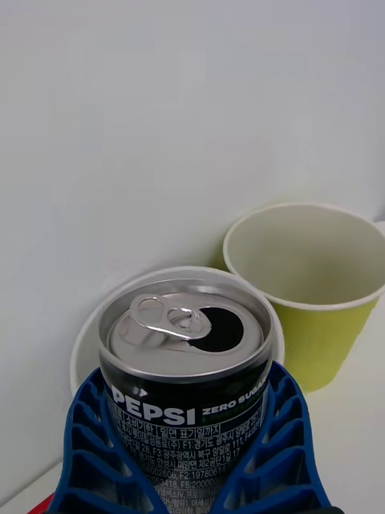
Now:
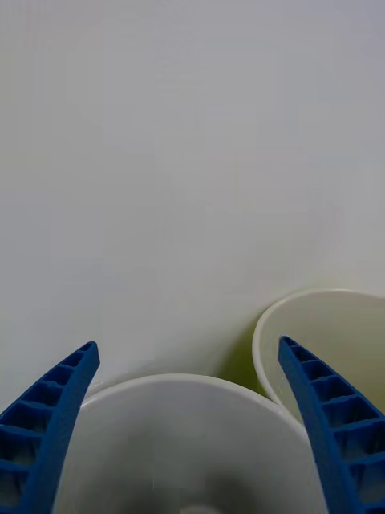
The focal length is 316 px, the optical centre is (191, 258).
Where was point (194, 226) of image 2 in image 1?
[170, 172]
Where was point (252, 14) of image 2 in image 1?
[188, 23]
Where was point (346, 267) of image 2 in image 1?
[296, 188]
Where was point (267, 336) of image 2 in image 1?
[234, 242]
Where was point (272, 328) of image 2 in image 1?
[238, 237]
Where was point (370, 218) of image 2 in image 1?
[311, 147]
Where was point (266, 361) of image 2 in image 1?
[234, 258]
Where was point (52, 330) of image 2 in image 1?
[94, 245]
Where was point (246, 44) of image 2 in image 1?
[187, 44]
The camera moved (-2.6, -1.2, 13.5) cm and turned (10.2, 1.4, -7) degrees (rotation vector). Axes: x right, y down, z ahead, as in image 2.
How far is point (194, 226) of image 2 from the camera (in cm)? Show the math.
Match in image 1: (170, 172)
Lens distortion: small
Without the rotation = (170, 172) rotated by (-10.2, -1.4, 7) degrees = (170, 228)
Shift in x = 170 - 194 = -24 px
Pixels from centre = 170 - 191 = -21 px
Depth = (focal length · move right - pixels from centre · move ahead) / shift = (316 · (-2.6) - (-21) · 13.5) / (-24) = (-821.6 - (-283.5)) / (-24) = -538.1 / (-24) = 22.4 cm
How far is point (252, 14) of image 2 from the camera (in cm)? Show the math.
Match in image 1: (188, 23)
Lens distortion: small
Without the rotation = (188, 23) rotated by (-10.2, -1.4, 7) degrees = (203, 102)
Shift in y = 102 - 14 = 88 px
Pixels from centre = 102 - 258 = -156 px
Depth = (focal length · move down - pixels from centre · move ahead) / shift = (316 · (-1.2) - (-156) · 13.5) / 88 = (-379.2 - (-2106)) / 88 = 1726.8 / 88 = 19.6 cm
